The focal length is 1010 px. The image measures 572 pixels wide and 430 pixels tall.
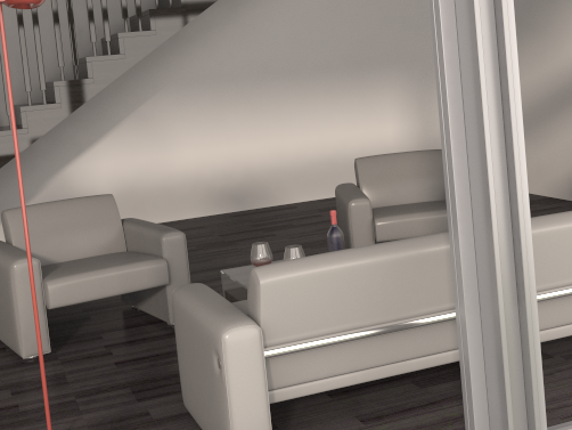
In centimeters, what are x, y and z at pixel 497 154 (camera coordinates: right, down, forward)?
(68, -19, 318)

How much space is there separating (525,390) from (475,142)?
84 centimetres

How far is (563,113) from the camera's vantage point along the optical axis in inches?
332

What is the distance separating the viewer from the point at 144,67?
9.53 meters

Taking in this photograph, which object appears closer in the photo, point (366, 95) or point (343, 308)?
point (343, 308)

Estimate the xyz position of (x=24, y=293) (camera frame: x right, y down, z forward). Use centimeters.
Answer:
(-131, 39, 531)

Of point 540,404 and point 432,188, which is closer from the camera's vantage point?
point 540,404

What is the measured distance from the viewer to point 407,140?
1043cm

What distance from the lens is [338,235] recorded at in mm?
5234

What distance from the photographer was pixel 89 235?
6.06 meters

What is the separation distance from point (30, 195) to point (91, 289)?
420 cm

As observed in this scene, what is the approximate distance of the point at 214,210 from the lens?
989 centimetres

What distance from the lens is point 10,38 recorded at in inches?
360

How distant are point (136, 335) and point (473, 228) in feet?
9.34

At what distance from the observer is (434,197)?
679 centimetres

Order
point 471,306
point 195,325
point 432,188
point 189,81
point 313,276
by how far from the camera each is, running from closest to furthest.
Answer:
point 471,306, point 313,276, point 195,325, point 432,188, point 189,81

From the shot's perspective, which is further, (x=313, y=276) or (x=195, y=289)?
(x=195, y=289)

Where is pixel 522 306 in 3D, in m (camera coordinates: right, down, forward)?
(0.76, 0.30, 3.24)

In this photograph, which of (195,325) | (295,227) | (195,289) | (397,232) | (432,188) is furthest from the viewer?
(295,227)

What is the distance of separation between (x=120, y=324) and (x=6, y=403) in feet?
4.17

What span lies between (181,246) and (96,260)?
0.48 metres

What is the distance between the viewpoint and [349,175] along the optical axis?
405 inches

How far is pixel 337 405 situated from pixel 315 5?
644 cm
